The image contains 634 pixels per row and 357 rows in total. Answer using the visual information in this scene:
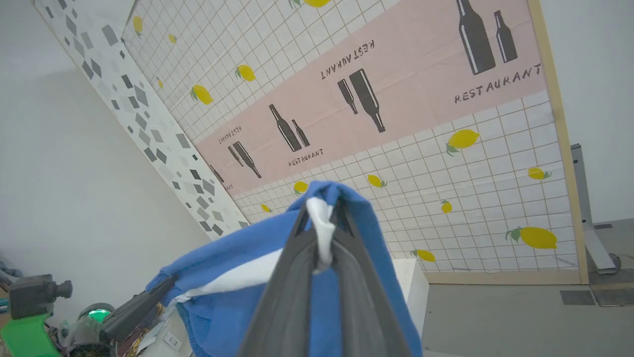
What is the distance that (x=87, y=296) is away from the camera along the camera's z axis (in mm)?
1353

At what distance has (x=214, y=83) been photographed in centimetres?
92.1

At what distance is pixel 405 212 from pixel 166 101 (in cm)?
112.9

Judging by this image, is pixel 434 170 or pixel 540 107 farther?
pixel 434 170

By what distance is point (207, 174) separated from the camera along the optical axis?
4.087ft

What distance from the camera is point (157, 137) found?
130.3 centimetres

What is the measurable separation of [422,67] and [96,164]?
5.759 feet

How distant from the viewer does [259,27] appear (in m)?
0.726

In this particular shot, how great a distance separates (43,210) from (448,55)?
195.3 centimetres

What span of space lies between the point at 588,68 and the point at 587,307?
0.626 metres

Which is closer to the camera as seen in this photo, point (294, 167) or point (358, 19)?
point (358, 19)

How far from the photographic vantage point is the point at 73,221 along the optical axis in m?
1.330

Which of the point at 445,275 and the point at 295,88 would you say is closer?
the point at 295,88

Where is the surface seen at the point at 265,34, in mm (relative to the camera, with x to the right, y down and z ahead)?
(-153, -431, 730)

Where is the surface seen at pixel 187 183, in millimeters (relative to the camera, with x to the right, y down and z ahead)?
(-739, 35, 1394)

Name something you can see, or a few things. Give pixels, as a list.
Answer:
- garment (233, 267)

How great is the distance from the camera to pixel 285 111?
834 mm

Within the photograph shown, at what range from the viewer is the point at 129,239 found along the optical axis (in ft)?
4.960
